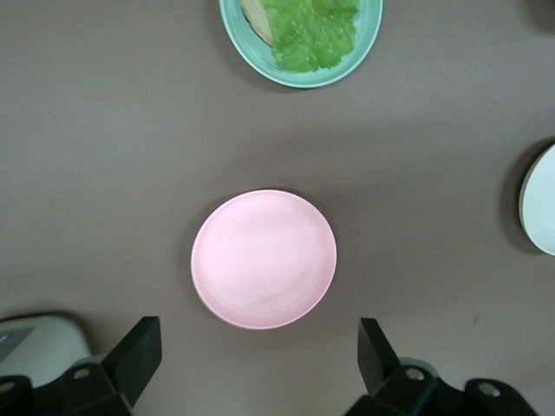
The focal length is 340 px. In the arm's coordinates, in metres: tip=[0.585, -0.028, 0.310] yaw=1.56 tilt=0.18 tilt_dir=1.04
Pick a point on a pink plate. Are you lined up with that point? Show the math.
Pink plate: at (264, 256)
Spot straight below the gripper: (238, 219)
Gap right in the picture ≈ 0.035 m
Gap up in the picture ≈ -0.056 m
Picture right, in the arm's axes = (cos(yaw), sin(yaw)) = (cos(1.56), sin(1.56)) = (0.011, 1.000)
Picture up, in the arm's axes = (-sin(yaw), cos(yaw)) = (-1.000, 0.011)
Move = gap right · picture right + gap up · picture up = 0.035 · (0.011, 1.000) + (-0.056) · (-1.000, 0.011) = (0.056, 0.034) m
Target = tip + move = (0.585, -0.028) + (0.056, 0.034) = (0.641, 0.006) m
Length of the move = √(0.056² + 0.034²) = 0.066 m
Lined up (within 0.02 m)? 0.066 ≥ 0.02, so no
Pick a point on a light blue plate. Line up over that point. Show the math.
Light blue plate: at (251, 47)
Spot straight below the gripper: (238, 219)
Gap right in the picture ≈ 0.024 m
Gap up in the picture ≈ 0.217 m
Picture right, in the arm's axes = (cos(yaw), sin(yaw)) = (cos(1.56), sin(1.56)) = (0.011, 1.000)
Picture up, in the arm's axes = (-sin(yaw), cos(yaw)) = (-1.000, 0.011)
Move = gap right · picture right + gap up · picture up = 0.024 · (0.011, 1.000) + 0.217 · (-1.000, 0.011) = (-0.217, 0.026) m
Target = tip + move = (0.585, -0.028) + (-0.217, 0.026) = (0.368, -0.002) m
Length of the move = √((-0.217)² + 0.026²) = 0.219 m
Lined up before the move (within 0.02 m)? 0.219 ≥ 0.02, so no
